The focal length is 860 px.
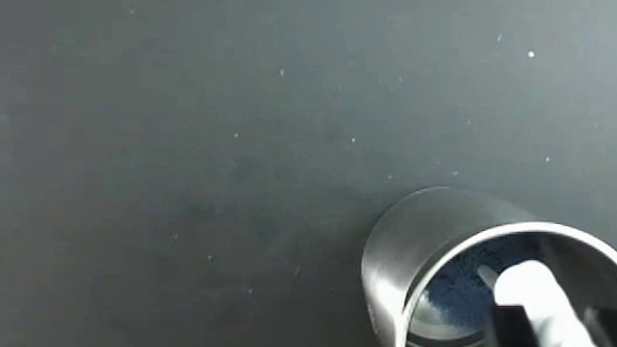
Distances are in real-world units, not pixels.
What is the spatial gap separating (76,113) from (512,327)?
38.7 centimetres

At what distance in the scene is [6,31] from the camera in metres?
0.498

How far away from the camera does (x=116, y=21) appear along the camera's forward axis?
0.496 metres

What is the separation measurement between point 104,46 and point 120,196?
0.269 feet

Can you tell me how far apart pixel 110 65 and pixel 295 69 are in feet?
0.330

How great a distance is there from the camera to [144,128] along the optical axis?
0.496m

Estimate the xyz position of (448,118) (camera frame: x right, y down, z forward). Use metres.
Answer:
(0.080, -0.031, 0.489)

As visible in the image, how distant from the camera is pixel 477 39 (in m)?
0.488

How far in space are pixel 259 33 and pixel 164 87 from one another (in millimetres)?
60

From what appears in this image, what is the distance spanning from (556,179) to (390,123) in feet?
0.333

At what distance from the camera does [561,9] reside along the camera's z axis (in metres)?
0.486

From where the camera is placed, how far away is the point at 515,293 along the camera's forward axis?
0.178m

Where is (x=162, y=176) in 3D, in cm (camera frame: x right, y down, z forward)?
(-8.1, 0.3, 49.6)

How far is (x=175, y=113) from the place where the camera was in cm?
49.5

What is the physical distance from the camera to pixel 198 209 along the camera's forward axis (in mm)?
495

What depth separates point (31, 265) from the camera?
499mm

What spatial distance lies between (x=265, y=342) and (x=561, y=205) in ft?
0.621

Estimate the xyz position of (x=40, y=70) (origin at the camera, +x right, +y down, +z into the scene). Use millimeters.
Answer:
(-144, -54, 498)
